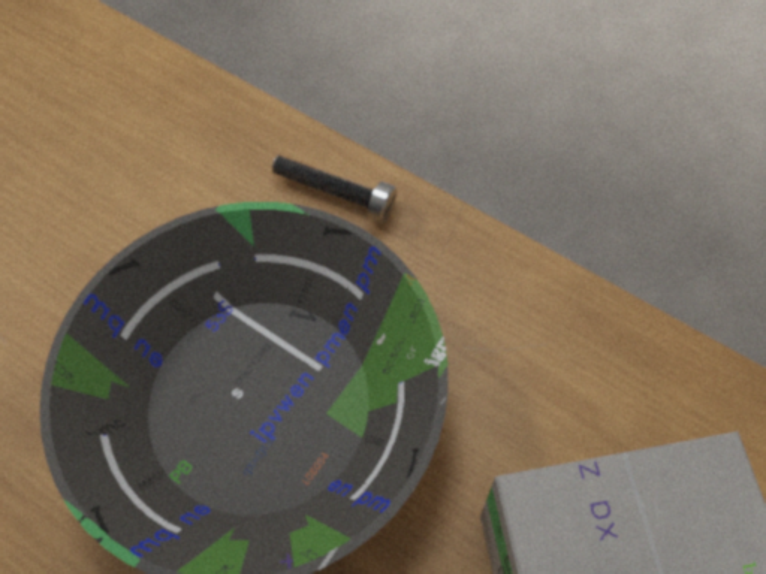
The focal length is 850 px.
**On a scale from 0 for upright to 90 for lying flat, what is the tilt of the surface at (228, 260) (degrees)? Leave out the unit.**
40

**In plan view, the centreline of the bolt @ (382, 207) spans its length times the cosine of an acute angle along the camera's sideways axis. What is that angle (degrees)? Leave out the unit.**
24

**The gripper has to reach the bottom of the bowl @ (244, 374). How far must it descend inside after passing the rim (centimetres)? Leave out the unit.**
2.7

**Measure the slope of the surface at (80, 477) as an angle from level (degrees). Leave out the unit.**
51

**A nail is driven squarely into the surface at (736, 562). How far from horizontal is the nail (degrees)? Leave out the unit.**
90

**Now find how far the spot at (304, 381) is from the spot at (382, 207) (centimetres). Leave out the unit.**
7.1

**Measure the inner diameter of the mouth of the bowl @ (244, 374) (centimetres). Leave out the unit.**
11.9

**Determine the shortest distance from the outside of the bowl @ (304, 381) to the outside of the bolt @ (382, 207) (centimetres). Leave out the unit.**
3.1

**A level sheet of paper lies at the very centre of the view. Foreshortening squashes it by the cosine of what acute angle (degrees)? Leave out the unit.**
26

